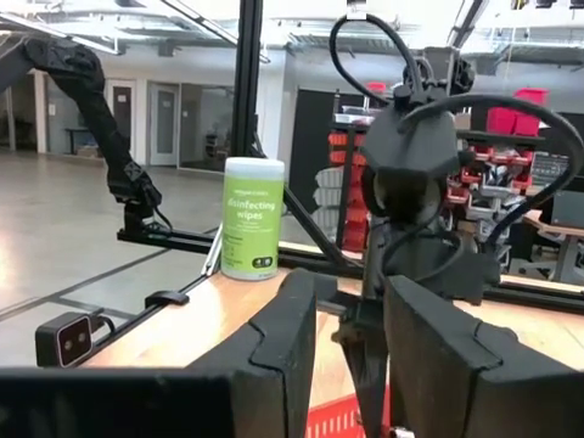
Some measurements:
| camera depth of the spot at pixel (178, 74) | 541.1 centimetres. |
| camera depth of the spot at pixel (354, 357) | 28.1 centimetres. |
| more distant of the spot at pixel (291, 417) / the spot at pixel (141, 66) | The spot at pixel (141, 66). |
